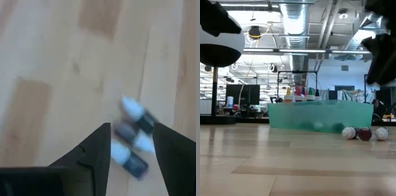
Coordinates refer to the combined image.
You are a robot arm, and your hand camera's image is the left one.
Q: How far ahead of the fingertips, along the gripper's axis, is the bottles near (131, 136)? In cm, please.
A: 5.7
